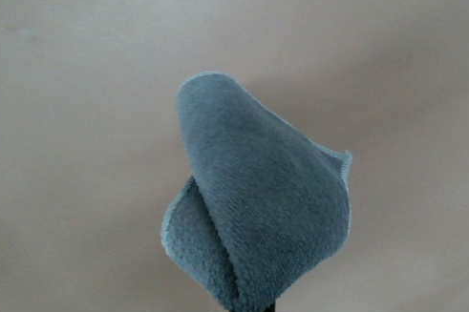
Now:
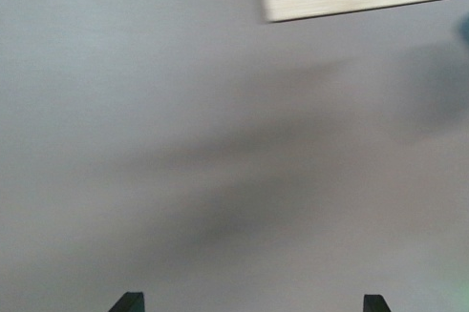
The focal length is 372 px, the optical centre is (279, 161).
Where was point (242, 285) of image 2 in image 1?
[403, 190]
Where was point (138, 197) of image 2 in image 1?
[307, 119]
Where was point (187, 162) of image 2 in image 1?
[345, 80]
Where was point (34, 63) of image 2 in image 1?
[211, 13]
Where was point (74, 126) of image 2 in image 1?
[249, 63]
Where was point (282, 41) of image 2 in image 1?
out of view
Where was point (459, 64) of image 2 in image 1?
out of view
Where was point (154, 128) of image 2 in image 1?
[313, 53]
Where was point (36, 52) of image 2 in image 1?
[211, 2]
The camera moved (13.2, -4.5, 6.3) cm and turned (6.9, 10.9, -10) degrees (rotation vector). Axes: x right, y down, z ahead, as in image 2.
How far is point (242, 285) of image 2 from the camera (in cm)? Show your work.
Same point in image 1: (403, 190)
Lens distortion: small
Without the rotation = (403, 190) rotated by (-6.9, -10.9, 10) degrees = (320, 248)
Disparity in x = 320 - 242 = 78 px
Pixels from centre = 320 - 279 = 41 px
Depth = (focal length × move right - pixels from centre × move ahead) / disparity = (372 × 13.2 - 41 × 6.3) / 78 = (4910.4 - 258.3) / 78 = 4652.1 / 78 = 59.6 cm
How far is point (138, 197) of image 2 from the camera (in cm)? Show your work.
Same point in image 1: (307, 119)
Lens distortion: small
Without the rotation = (307, 119) rotated by (-6.9, -10.9, 10) degrees = (239, 163)
Disparity in x = 239 - 138 = 101 px
Pixels from centre = 239 - 279 = -40 px
Depth = (focal length × move right - pixels from centre × move ahead) / disparity = (372 × 13.2 - (-40) × 6.3) / 101 = (4910.4 - (-252)) / 101 = 5162.4 / 101 = 51.1 cm
